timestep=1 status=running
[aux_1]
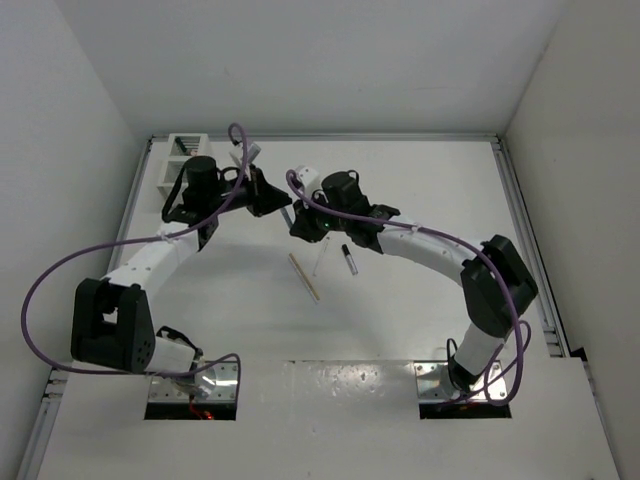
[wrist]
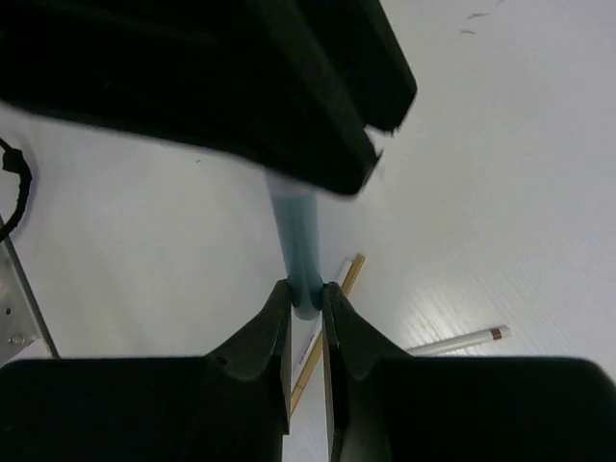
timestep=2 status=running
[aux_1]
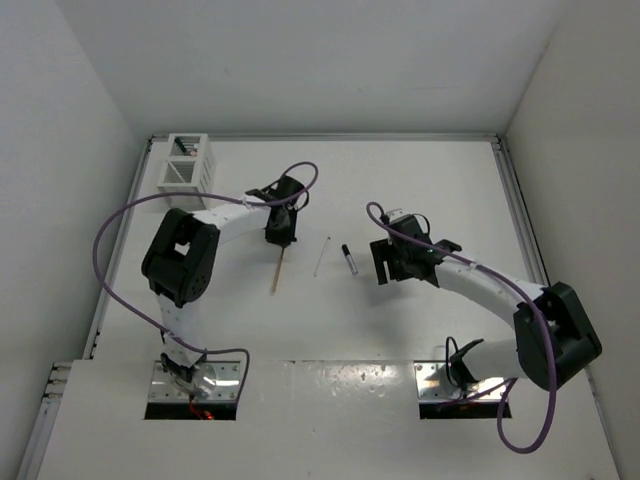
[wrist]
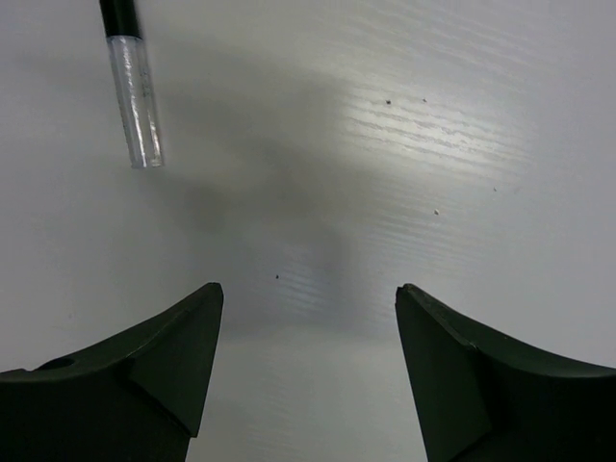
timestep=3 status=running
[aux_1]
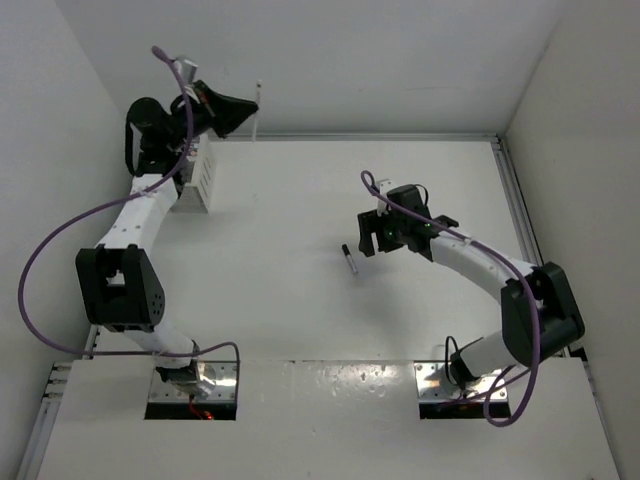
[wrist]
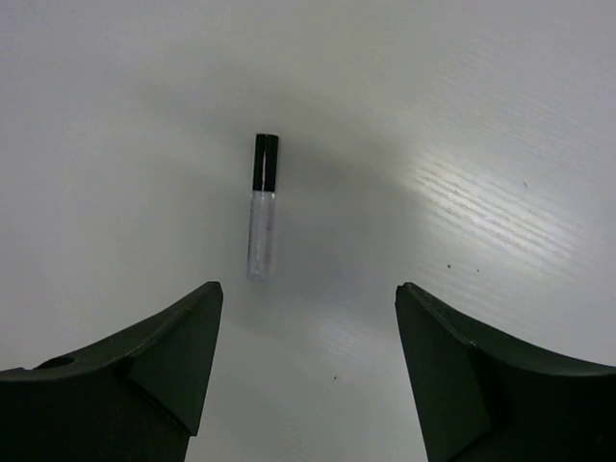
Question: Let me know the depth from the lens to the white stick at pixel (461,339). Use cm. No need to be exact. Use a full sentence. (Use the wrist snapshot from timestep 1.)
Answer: Judging by eye, the white stick at pixel (461,339) is 28 cm from the camera.

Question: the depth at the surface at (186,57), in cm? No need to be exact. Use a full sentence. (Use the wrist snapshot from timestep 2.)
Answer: Relative to the camera, the surface at (186,57) sits at a depth of 17 cm.

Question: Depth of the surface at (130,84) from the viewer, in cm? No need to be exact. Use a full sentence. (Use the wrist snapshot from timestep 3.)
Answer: The distance from the camera to the surface at (130,84) is 24 cm.

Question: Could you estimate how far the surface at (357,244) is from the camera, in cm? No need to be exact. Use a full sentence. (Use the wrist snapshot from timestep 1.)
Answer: The depth at the surface at (357,244) is 31 cm.

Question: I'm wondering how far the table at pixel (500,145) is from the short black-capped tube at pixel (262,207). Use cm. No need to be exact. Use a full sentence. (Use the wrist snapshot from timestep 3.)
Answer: The straight-line distance between the short black-capped tube at pixel (262,207) and the table at pixel (500,145) is 14 cm.

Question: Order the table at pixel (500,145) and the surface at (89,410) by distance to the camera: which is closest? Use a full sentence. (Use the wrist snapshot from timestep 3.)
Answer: For the table at pixel (500,145) versus the surface at (89,410), closer to the camera is the surface at (89,410).

